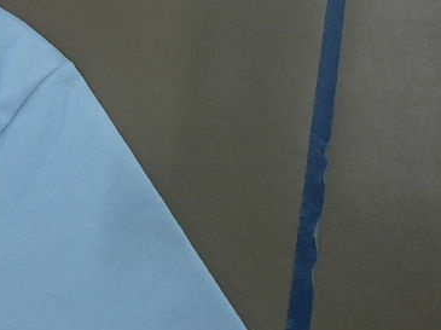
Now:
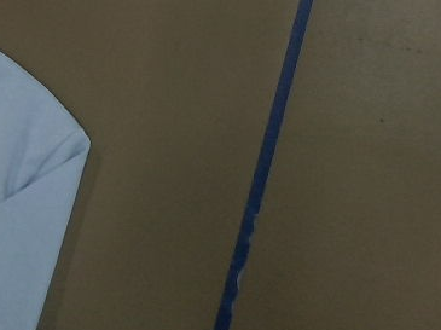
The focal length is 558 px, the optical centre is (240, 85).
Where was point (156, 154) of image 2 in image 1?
[175, 82]
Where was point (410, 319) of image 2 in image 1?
out of view
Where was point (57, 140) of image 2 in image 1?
[38, 77]
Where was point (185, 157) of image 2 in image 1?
[215, 82]
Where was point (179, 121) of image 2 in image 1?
[203, 39]
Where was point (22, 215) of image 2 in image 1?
out of view
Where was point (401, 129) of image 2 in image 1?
out of view
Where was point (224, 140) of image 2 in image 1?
[266, 55]
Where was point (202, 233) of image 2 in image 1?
[250, 177]
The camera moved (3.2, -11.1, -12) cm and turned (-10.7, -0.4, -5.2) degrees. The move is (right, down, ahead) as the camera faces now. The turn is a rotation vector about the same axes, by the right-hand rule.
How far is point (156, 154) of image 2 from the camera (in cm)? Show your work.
Same point in image 1: (175, 82)
Lens distortion: small
Without the rotation = (175, 82) rotated by (10.7, 0.4, 5.2) degrees = (183, -29)
Disparity in y = -29 - 154 = -183 px
Pixels from centre = -29 - 85 = -114 px
Depth = (focal length * move down - pixels from centre * move ahead) / disparity = (558 * (-11.1) - (-114) * (-12)) / (-183) = (-6193.8 - 1368) / (-183) = -7561.8 / (-183) = 41.3 cm
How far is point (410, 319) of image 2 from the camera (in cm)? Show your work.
Same point in image 1: out of view, so can't triangulate
Depth by eye ≈ 37.0 cm
